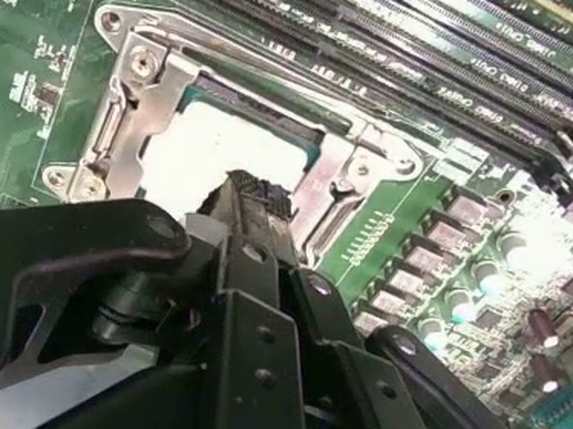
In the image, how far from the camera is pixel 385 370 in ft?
0.329

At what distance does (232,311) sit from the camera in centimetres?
9.2

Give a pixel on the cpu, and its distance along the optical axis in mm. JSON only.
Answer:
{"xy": [212, 155], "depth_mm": 178}

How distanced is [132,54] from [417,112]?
8.0cm

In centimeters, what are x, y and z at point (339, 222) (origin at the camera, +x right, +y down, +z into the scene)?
(1.6, 0.3, 19.3)

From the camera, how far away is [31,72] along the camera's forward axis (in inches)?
6.78

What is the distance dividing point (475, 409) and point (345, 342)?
0.084 feet

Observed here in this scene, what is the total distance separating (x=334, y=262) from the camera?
0.206 meters

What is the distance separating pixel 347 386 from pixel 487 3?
11.0cm

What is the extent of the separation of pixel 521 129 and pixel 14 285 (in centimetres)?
14.6

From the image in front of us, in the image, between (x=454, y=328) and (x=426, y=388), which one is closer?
(x=426, y=388)

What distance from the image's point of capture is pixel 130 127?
17.4 cm

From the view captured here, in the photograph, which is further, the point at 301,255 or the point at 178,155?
the point at 301,255

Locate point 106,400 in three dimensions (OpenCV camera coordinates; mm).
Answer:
(-22, 23, 73)

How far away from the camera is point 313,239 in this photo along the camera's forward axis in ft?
0.643

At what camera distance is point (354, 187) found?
18.6 cm

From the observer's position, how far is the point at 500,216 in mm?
196

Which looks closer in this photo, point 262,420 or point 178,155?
point 262,420
